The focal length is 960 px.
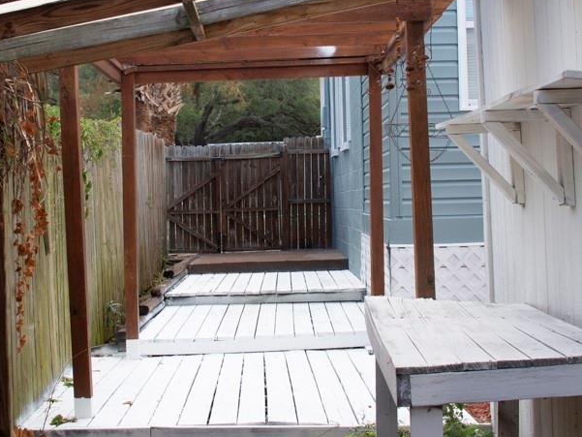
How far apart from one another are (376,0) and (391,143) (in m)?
3.89

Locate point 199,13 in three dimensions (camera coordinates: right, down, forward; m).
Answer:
(-0.35, -0.79, 3.63)

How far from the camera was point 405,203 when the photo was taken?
768 centimetres

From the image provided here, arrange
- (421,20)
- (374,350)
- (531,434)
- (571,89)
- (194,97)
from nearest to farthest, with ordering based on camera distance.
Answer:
1. (571,89)
2. (374,350)
3. (531,434)
4. (421,20)
5. (194,97)

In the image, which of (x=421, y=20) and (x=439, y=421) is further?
(x=421, y=20)

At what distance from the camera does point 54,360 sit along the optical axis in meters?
5.13

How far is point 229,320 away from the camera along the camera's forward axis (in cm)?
731

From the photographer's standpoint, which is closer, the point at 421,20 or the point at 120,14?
the point at 120,14

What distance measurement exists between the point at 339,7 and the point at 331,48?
6.90ft

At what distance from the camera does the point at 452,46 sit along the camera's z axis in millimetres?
7694

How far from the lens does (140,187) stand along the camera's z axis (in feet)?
30.1

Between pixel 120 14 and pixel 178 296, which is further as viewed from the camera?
pixel 178 296

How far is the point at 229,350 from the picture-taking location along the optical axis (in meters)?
6.22

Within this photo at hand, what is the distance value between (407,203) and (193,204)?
241 inches

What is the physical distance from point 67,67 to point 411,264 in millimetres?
3996

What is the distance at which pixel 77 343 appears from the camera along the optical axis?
173 inches

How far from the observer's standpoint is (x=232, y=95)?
19507 millimetres

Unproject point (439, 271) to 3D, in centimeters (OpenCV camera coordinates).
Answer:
(114, 40, 748)

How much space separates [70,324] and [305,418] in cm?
152

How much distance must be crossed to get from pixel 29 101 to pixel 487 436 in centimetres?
241

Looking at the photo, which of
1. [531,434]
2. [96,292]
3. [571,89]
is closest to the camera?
[571,89]

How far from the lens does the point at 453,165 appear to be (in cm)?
759

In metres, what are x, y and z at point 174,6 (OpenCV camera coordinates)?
(-0.45, -0.83, 3.68)
